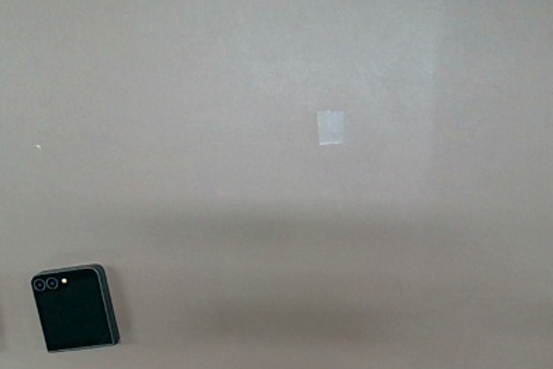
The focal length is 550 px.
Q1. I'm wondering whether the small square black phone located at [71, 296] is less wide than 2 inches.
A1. No.

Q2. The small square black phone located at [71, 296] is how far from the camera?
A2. 21.3 inches.

